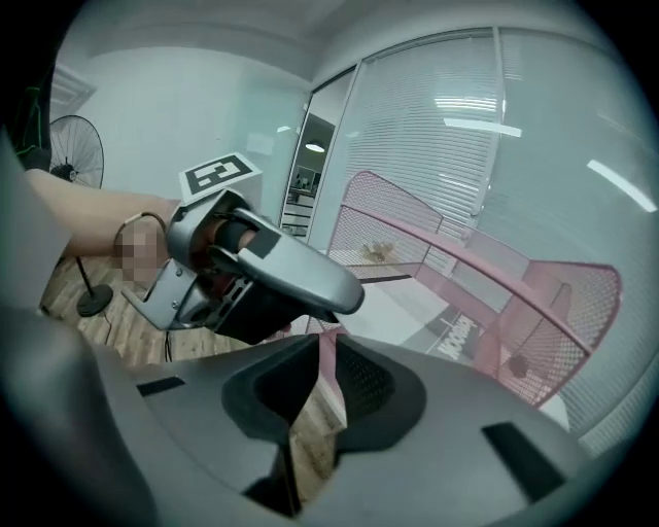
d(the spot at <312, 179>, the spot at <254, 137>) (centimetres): 97
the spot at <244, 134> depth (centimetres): 130
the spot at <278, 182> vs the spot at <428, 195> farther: spot at <278, 182>
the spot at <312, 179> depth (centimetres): 212
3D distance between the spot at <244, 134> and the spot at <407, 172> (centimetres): 174
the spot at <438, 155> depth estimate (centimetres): 54
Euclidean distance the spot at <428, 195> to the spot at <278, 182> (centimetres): 174
